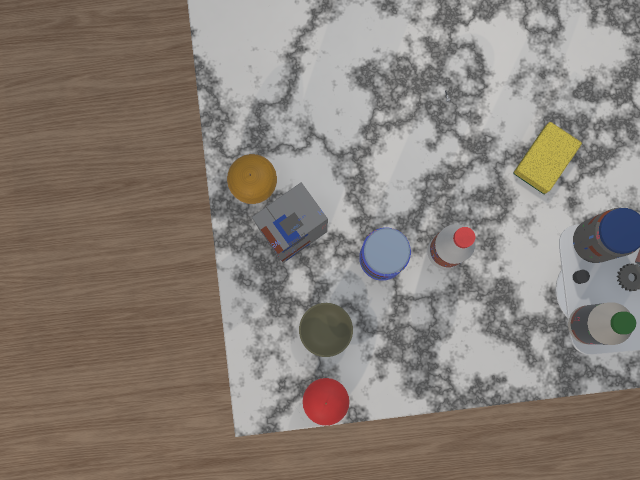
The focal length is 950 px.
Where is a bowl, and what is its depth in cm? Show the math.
Pixel: (326, 329)
Edge pixels: (299, 330), (352, 330)
Apparent span = 352 - 299 = 53 px
True span ~ 8.8 cm
Distance = focal length * true span / apparent span = 950 * 8.8 / 53 = 157.7 cm
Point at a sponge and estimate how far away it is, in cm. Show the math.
Pixel: (547, 158)
Edge pixels: (529, 184), (565, 132)
Apparent span = sqrt((565 - 529)**2 + (184 - 132)**2) = 63 px
True span ~ 10.7 cm
Distance = focal length * true span / apparent span = 950 * 10.7 / 63 = 161.3 cm
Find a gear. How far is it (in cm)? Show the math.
Pixel: (625, 279)
Edge pixels: (628, 264), (628, 289)
Apparent span = 289 - 264 = 25 px
True span ~ 3.7 cm
Distance = focal length * true span / apparent span = 950 * 3.7 / 25 = 140.6 cm
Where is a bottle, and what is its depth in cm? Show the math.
Pixel: (601, 324)
Edge pixels: (602, 303), (602, 344)
Apparent span = 344 - 303 = 41 px
True span ~ 5.6 cm
Distance = focal length * true span / apparent span = 950 * 5.6 / 41 = 129.8 cm
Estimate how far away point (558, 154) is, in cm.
158.9
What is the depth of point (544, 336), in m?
1.595
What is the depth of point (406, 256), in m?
1.476
